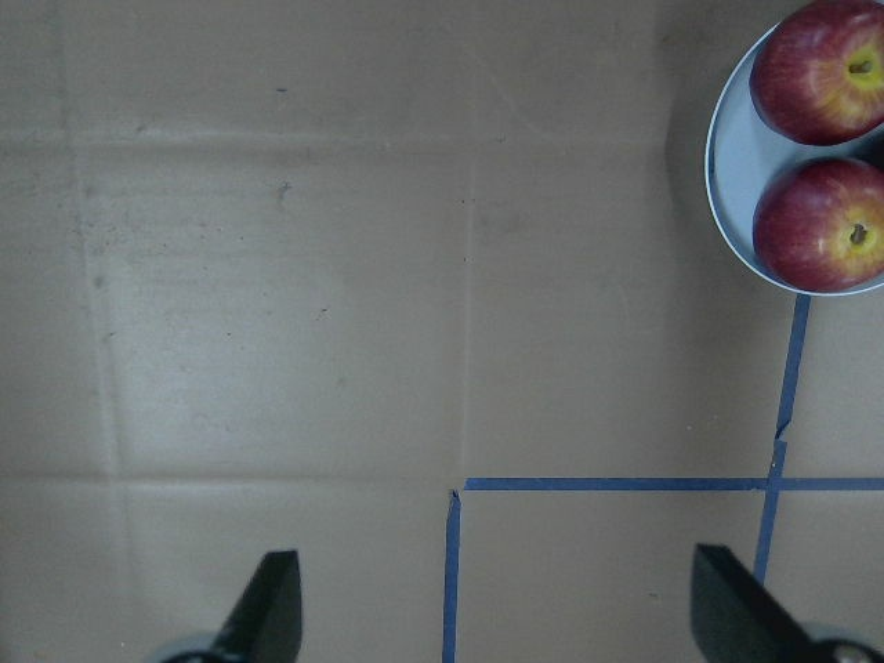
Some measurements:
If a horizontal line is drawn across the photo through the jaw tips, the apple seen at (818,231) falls above it.
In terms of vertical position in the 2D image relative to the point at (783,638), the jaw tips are further up.
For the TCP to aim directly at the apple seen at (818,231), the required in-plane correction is 0.198 m to the right and 0.094 m up.
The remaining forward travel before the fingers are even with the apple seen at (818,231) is 0.216 m.
